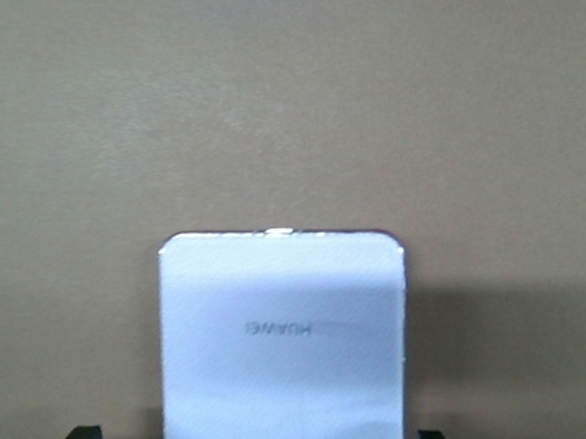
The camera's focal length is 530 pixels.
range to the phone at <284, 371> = 156 mm.
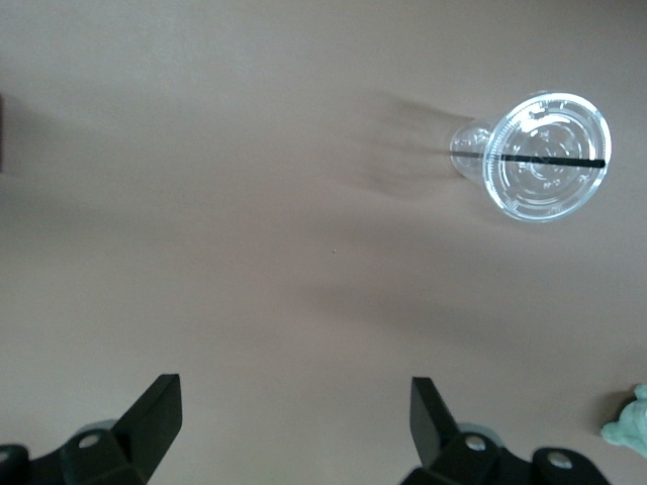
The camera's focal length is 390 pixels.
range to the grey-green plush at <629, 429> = 521 mm.
